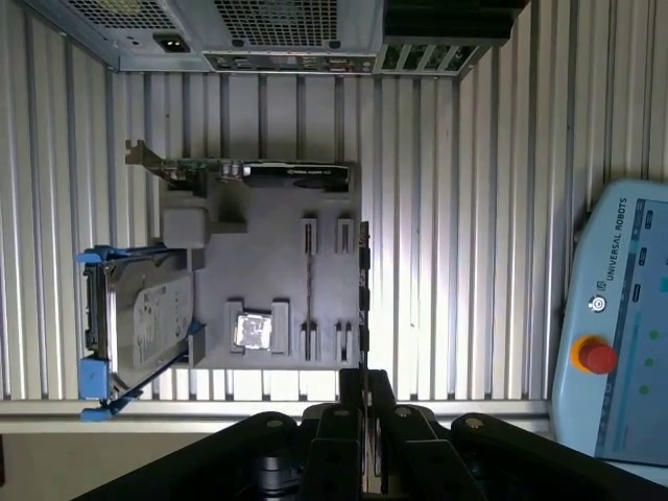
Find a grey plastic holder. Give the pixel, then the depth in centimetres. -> 272,262, 42.0 centimetres
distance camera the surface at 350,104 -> 41.5 centimetres
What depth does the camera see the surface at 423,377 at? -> 43.9 centimetres
